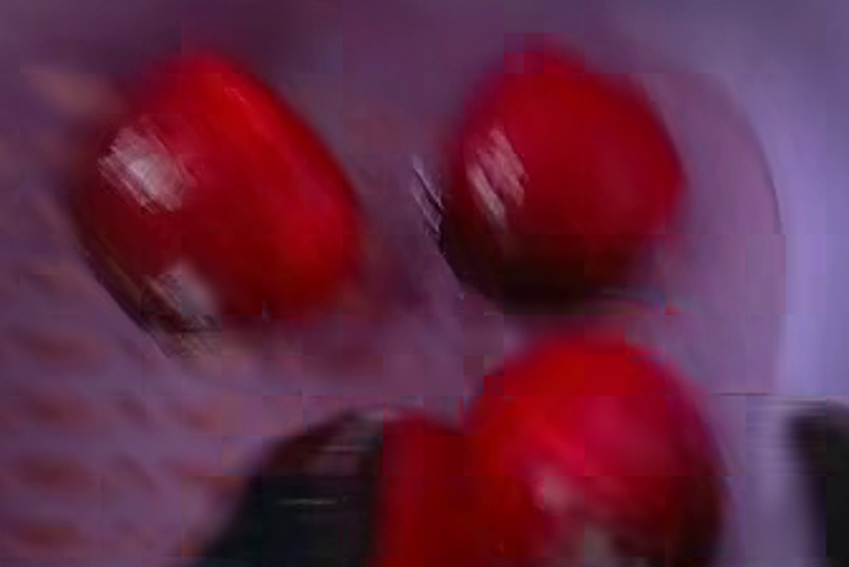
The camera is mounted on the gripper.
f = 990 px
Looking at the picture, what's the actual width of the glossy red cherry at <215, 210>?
1.1 inches
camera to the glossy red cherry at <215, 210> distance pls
4.1 inches
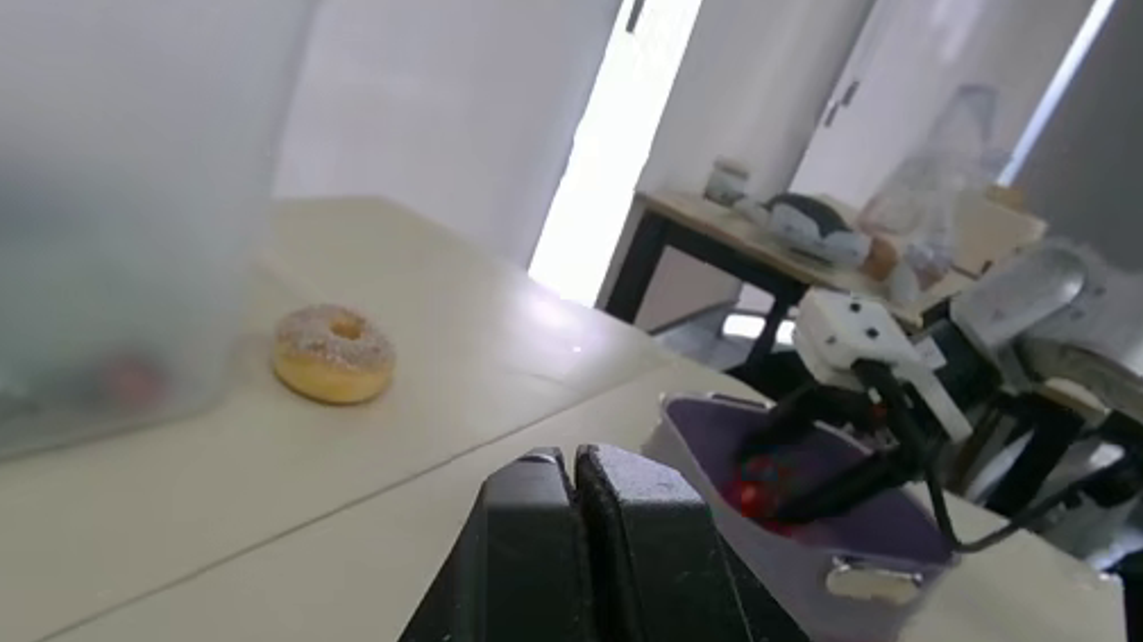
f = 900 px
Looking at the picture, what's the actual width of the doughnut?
2.9 inches
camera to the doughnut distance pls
20.7 inches
